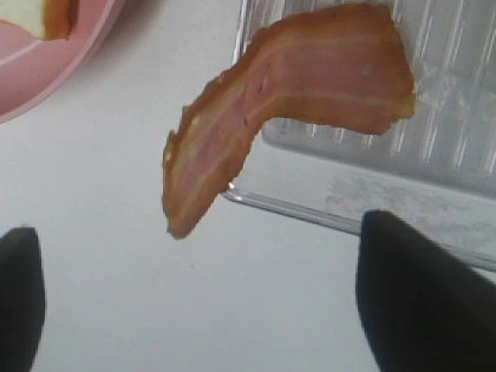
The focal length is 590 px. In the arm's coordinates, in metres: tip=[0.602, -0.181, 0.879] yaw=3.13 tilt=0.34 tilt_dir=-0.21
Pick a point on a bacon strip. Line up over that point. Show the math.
Bacon strip: at (332, 67)
Going straight down, the gripper lands at: (281, 108)
Offset right in the picture ≈ 0.017 m
Offset up in the picture ≈ 0.015 m
Picture right, in the arm's axes = (cos(yaw), sin(yaw)) = (cos(3.13), sin(3.13)) = (-1.000, 0.012)
Picture up, in the arm's axes = (-sin(yaw), cos(yaw)) = (-0.012, -1.000)
Move = offset right × picture right + offset up × picture up = 0.017 × (-1.000, 0.012) + 0.015 × (-0.012, -1.000) = (-0.017, -0.015) m
Target = tip + move = (0.602, -0.181) + (-0.017, -0.015) = (0.585, -0.196) m
Distance to move = √((-0.017)² + (-0.015)²) = 0.023 m
Lined up to begin with (within 0.02 m)? 0.023 ≥ 0.02, so no
